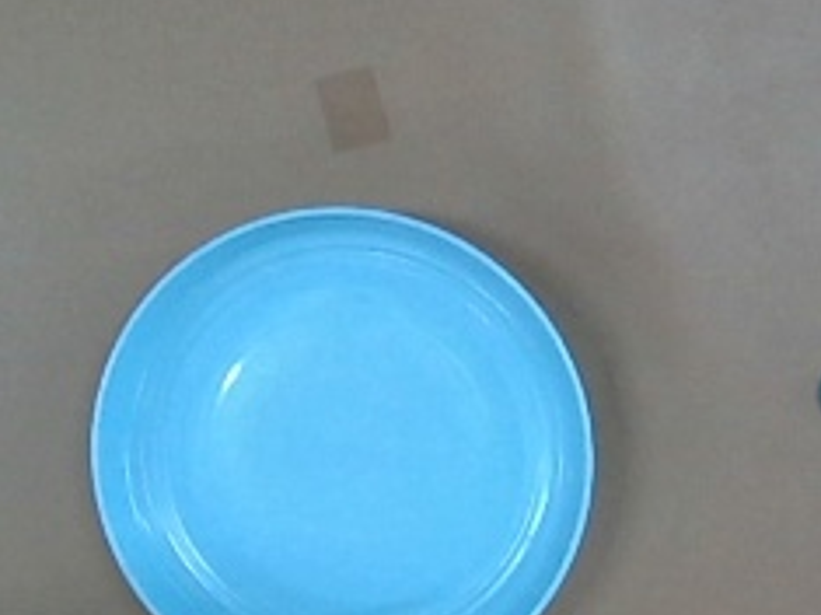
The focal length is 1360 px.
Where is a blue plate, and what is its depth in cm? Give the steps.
Pixel: (344, 442)
Opposite edges: (92, 457), (592, 457)
Size in the image = 592 − 92 = 500 px
Physical size ≈ 19.8 cm
Depth = focal length × physical size / size in the image = 1360 × 19.8 / 500 = 53.9 cm
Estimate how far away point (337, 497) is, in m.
0.56
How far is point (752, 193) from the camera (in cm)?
54.3
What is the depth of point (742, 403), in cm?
55.4
